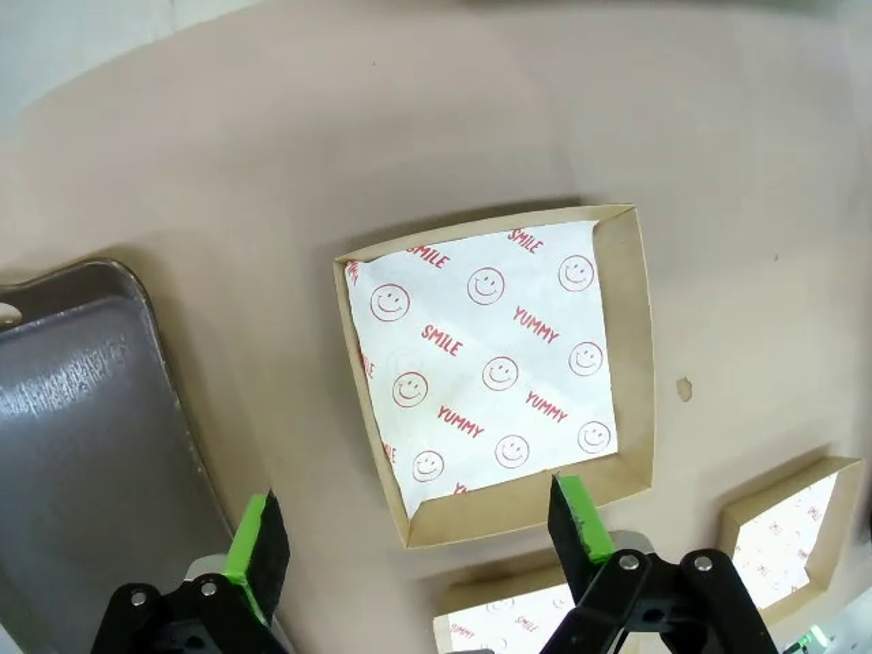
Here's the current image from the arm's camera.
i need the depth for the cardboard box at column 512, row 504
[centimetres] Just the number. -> 24.5
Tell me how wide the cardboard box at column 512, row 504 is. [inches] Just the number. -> 5.4
